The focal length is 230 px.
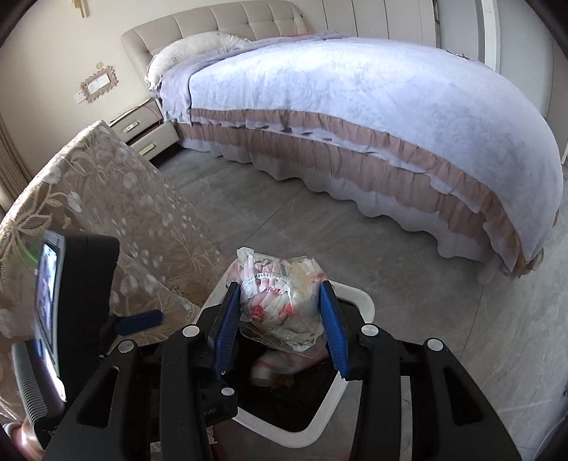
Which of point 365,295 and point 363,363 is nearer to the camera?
point 363,363

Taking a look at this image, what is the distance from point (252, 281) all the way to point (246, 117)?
2.496 ft

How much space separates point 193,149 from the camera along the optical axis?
50.64 inches

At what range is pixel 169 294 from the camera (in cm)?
25.1

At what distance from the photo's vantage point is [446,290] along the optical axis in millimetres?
476

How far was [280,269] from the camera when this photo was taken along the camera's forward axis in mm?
119

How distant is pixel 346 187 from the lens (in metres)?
0.670

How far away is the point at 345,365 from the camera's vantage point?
0.205 feet

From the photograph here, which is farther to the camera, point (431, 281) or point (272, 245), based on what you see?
point (272, 245)

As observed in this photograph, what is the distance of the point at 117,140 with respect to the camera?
0.253 m

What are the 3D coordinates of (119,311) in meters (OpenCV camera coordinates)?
(-0.172, 0.085, 0.178)

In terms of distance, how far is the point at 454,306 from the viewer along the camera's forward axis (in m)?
0.441

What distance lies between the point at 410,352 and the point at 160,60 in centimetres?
168.7

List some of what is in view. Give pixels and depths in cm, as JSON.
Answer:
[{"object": "nightstand", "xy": [141, 129], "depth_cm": 110.2}, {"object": "bed", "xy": [354, 104], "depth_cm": 44.0}]

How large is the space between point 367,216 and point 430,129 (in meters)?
0.369

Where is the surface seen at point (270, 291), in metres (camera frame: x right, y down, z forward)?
(-0.007, 0.029, 0.106)

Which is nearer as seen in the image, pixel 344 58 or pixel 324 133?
pixel 344 58

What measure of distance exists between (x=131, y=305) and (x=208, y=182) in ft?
2.977
